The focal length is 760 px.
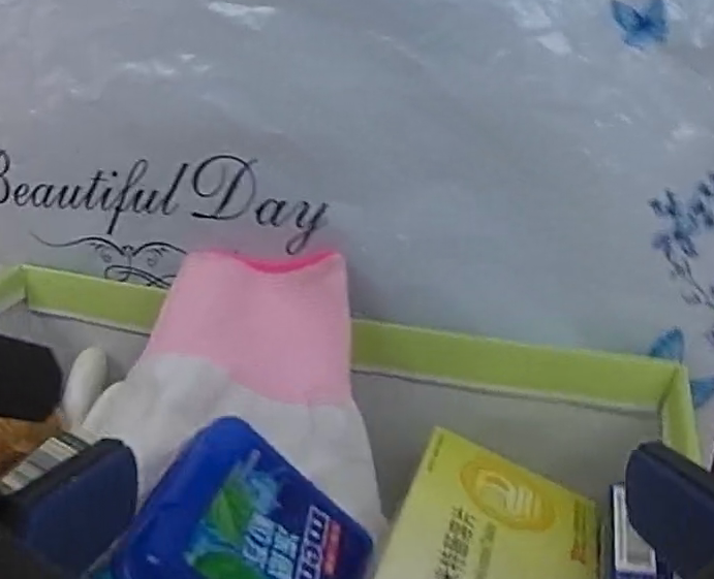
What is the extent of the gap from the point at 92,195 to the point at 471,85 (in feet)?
0.524

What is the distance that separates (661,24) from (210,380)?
189mm

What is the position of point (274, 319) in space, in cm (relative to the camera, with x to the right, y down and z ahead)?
(-2.9, 1.1, 27.4)

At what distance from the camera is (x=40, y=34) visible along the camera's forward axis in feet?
0.937

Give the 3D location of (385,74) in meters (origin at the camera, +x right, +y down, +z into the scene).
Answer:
(0.010, -0.074, 0.257)

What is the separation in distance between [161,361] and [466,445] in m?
0.108

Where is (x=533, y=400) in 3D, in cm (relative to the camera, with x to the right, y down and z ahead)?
(6.3, 4.0, 27.1)

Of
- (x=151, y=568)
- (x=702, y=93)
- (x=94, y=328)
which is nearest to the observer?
(x=151, y=568)

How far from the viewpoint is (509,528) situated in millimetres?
227

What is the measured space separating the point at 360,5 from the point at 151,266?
134mm

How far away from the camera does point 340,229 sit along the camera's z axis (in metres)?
0.279

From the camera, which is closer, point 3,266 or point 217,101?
point 217,101

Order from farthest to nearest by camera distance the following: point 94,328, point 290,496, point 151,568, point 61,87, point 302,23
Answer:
point 94,328
point 61,87
point 302,23
point 290,496
point 151,568

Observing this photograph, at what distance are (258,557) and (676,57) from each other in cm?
19.7

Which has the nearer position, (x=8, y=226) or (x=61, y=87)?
(x=61, y=87)

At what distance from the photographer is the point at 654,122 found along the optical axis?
0.782 feet

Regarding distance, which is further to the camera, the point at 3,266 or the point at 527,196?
the point at 3,266

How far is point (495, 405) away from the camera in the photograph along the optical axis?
0.903ft

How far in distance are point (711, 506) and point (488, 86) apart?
18.2cm

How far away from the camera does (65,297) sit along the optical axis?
1.041 ft

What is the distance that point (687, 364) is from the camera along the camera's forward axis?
260 mm

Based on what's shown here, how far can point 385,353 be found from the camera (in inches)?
11.07

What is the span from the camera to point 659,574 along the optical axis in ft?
0.636
